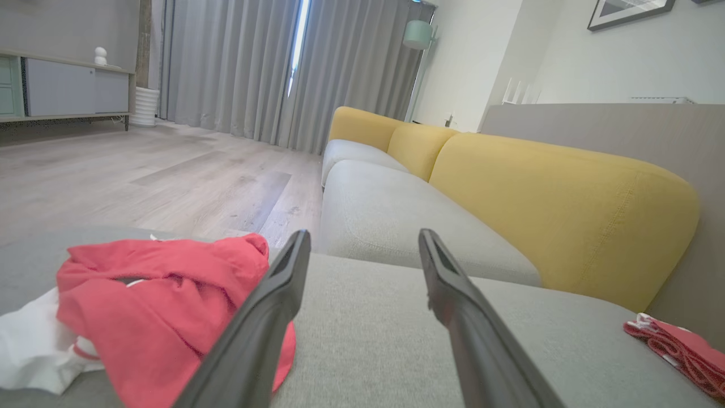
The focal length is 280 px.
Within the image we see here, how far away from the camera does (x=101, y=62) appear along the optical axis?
2.015 meters

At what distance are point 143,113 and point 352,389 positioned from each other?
3195 mm

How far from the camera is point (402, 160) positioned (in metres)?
2.201

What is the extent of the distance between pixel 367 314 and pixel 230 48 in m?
3.666

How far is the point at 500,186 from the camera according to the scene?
1.037m

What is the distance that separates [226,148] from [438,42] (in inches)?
94.77

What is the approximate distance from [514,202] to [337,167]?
0.817m

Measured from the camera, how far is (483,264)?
2.202 ft

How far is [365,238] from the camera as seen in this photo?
636mm

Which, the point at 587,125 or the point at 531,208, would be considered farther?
the point at 587,125

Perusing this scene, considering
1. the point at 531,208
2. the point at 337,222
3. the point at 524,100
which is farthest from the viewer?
the point at 524,100

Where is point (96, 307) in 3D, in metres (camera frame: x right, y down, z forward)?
(-0.171, 0.059, 0.170)

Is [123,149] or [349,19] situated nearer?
[123,149]

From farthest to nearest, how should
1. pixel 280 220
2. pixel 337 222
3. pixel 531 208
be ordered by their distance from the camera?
1. pixel 280 220
2. pixel 531 208
3. pixel 337 222

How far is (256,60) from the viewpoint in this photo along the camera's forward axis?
10.148 feet

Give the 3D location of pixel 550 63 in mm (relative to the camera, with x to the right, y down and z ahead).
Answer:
(1114, -912, 1599)

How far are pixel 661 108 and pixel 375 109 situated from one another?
2.927 metres

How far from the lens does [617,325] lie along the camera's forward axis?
1.493 feet

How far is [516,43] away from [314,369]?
2.098 m

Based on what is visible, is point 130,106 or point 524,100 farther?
point 130,106

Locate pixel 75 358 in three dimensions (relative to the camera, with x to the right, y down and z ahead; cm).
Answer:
(-18.8, 9.3, 17.0)

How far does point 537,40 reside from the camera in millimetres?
1653

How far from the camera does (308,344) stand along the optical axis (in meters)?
0.248
